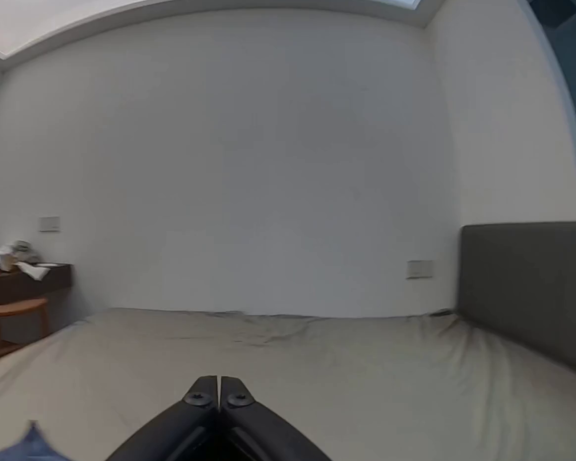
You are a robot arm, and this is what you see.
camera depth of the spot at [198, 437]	0.06 m.
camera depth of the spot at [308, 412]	0.59 m.
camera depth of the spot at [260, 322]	1.27 m.
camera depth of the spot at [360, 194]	1.46 m.
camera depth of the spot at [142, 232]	1.36 m.
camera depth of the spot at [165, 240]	1.37 m.
